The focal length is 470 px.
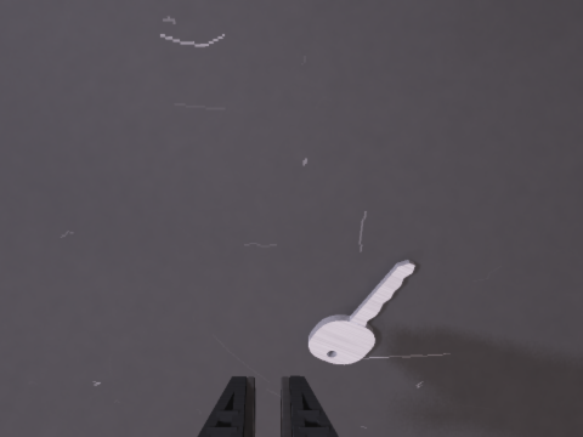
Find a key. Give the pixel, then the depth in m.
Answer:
(355, 329), 0.172 m

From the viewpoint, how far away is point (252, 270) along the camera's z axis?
0.159m

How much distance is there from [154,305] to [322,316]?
0.201 ft

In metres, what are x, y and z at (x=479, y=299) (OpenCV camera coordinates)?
(0.066, 0.029, 0.168)

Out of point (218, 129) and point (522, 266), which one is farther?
point (522, 266)

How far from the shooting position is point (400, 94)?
12.4cm

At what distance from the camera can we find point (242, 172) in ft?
0.450

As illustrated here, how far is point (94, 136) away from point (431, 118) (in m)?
0.094

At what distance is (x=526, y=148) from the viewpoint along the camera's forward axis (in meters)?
0.134

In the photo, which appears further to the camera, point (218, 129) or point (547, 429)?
point (547, 429)

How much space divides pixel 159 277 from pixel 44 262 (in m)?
0.039

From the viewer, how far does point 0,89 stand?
0.122 metres

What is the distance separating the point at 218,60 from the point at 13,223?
86mm

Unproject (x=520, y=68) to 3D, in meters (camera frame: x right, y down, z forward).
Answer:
(0.058, -0.038, 0.121)

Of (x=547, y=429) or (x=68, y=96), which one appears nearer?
(x=68, y=96)

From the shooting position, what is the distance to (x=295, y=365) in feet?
0.618

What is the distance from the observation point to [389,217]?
14.7cm

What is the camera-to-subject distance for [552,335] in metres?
0.179
